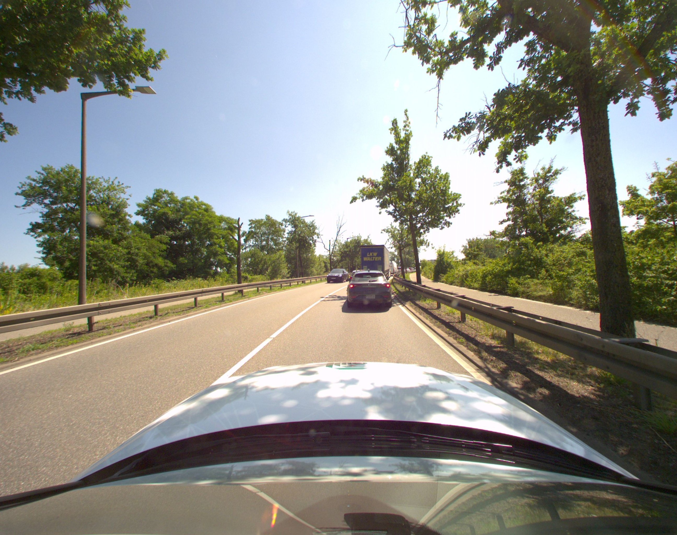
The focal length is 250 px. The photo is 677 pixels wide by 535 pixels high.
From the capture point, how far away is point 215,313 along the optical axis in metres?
9.00

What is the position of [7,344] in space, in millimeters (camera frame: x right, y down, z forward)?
(-7062, 1625, 5327)

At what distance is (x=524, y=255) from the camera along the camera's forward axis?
1130cm

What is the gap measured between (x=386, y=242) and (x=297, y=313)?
1824 centimetres

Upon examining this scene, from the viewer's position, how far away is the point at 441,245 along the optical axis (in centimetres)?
2275

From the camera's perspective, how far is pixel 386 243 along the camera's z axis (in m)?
25.6

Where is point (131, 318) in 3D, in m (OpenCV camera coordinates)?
(-6.85, 1.67, 8.20)

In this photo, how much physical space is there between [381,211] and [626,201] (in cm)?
1203

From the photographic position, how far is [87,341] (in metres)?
5.40

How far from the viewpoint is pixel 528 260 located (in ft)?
37.3

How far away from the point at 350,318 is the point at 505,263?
27.4 ft

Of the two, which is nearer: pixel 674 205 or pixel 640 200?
pixel 674 205

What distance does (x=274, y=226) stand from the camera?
5228 cm

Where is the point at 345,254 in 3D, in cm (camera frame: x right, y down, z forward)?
(48, -212, 4903)

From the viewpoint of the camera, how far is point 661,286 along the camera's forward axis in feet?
17.1

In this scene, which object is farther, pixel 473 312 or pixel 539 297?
pixel 539 297

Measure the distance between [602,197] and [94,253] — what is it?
2560 cm

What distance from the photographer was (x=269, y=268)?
118 feet

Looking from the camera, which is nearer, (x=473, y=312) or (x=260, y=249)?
(x=473, y=312)

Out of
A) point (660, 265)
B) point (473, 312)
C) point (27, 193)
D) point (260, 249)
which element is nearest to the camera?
point (473, 312)

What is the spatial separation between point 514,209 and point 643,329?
856cm

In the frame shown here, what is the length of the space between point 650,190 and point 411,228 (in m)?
9.13

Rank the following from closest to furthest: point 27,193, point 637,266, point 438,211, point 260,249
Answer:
point 637,266 → point 438,211 → point 27,193 → point 260,249
